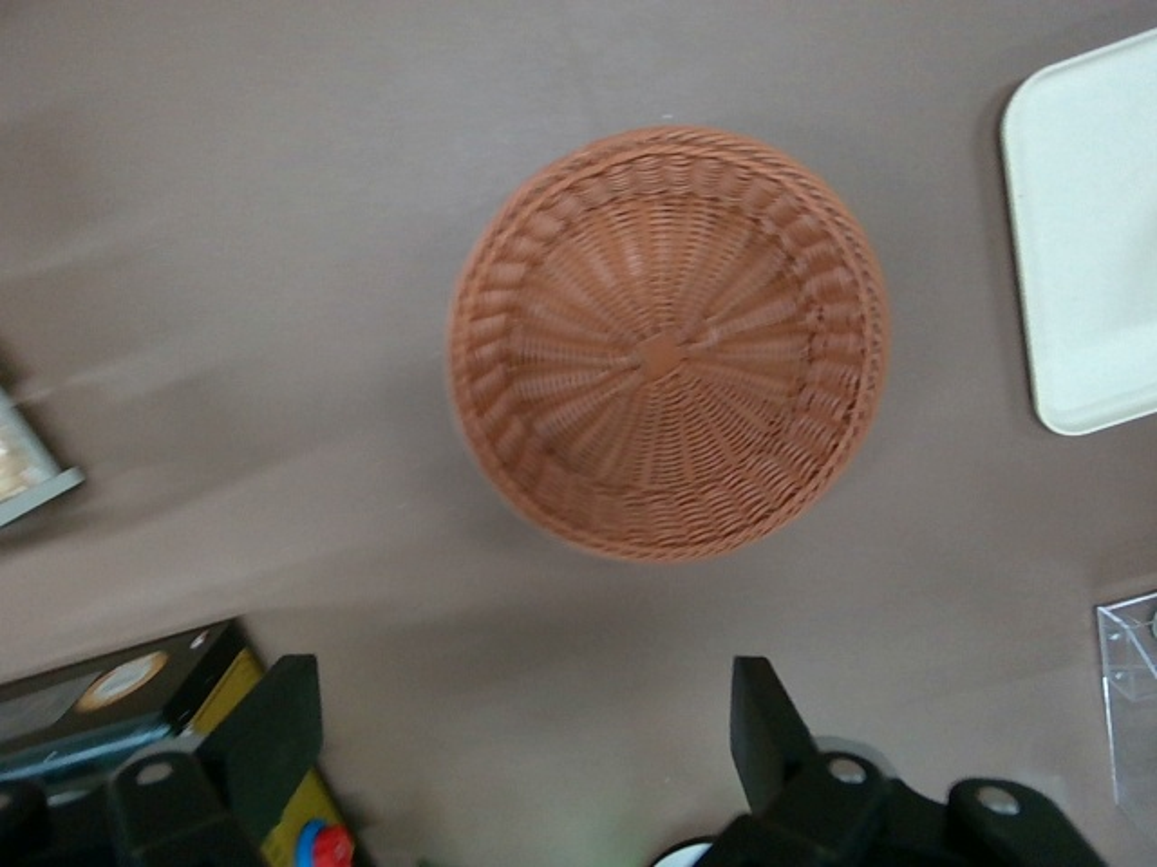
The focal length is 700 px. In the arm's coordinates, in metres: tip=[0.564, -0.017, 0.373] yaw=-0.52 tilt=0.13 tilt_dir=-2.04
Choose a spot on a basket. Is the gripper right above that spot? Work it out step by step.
Basket: at (669, 316)
Spot straight below the gripper: (560, 370)
Gap right in the picture ≈ 0.078 m
Gap up in the picture ≈ 0.038 m
Picture right, in the arm's axes = (cos(yaw), sin(yaw)) = (cos(-0.52), sin(-0.52)) = (0.868, -0.497)
Picture up, in the arm's axes = (-sin(yaw), cos(yaw)) = (0.497, 0.868)
Move = gap right · picture right + gap up · picture up = 0.078 · (0.868, -0.497) + 0.038 · (0.497, 0.868) = (0.087, -0.006) m
New position = tip + move = (0.564, -0.017) + (0.087, -0.006) = (0.651, -0.023) m
Length of the move = √(0.087² + (-0.006)²) = 0.087 m
Lined up (within 0.02 m)? 0.087 ≥ 0.02, so no
